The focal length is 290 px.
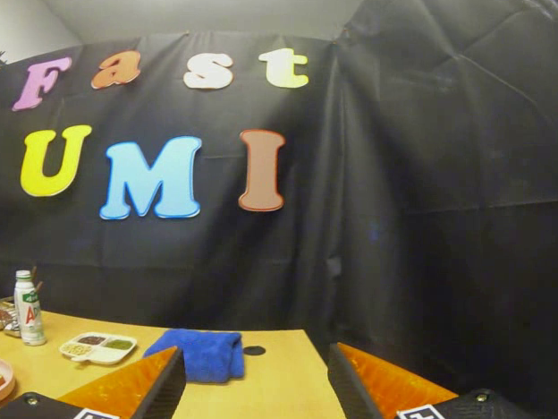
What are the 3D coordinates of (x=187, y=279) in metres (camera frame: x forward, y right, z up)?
(0.613, -0.204, -0.178)

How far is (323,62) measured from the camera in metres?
0.726

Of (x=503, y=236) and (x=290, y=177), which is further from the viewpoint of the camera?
(x=290, y=177)

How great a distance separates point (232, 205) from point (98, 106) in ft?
1.639

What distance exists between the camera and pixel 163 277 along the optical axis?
1.990ft

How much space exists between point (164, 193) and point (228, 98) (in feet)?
1.039

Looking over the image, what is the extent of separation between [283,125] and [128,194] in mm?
417

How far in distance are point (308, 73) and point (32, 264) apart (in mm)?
939

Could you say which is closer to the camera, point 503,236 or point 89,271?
point 503,236

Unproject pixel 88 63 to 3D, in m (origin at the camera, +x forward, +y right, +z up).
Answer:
(0.645, -0.560, 0.535)

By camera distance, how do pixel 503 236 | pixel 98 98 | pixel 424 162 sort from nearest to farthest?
pixel 503 236
pixel 424 162
pixel 98 98

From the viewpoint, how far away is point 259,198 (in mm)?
663

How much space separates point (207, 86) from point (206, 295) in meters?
0.592

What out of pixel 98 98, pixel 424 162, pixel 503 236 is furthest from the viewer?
pixel 98 98

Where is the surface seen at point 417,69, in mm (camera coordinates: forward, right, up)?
(573, 335, 393)

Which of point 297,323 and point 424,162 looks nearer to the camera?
point 424,162

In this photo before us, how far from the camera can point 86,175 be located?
61.6 centimetres

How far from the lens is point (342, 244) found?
67.0cm

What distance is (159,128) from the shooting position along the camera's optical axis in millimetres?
652

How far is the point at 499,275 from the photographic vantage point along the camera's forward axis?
15.34 inches

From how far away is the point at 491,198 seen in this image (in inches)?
16.70

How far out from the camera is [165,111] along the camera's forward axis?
66.2cm

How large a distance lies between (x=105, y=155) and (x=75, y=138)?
130 millimetres
